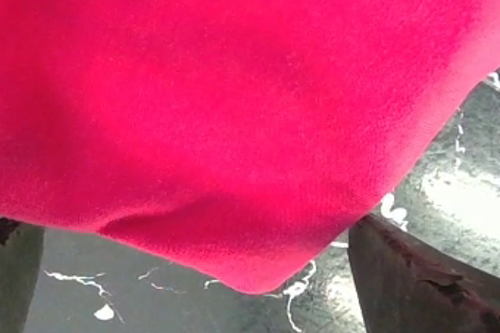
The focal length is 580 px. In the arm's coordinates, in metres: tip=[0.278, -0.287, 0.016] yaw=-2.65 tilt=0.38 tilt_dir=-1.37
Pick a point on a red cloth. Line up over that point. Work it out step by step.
Red cloth: at (177, 25)
Going straight down, the gripper lands at: (193, 224)
Offset right in the image ~ -0.006 m
Offset up in the image ~ 0.057 m
Image right, in the arm's axes = (cos(yaw), sin(yaw)) = (cos(-2.65), sin(-2.65)) = (-0.882, -0.472)
Image up, in the arm's axes = (-sin(yaw), cos(yaw)) = (0.472, -0.882)
Move = offset right * image right + offset up * image up = -0.006 * (-0.882, -0.472) + 0.057 * (0.472, -0.882) = (0.032, -0.047) m
New position = tip + move = (0.278, -0.287) + (0.032, -0.047) = (0.310, -0.334) m
Distance to move = sqrt(0.032**2 + (-0.047)**2) = 0.057 m
Lined up before moving (within 0.02 m)? 0.057 >= 0.02, so no
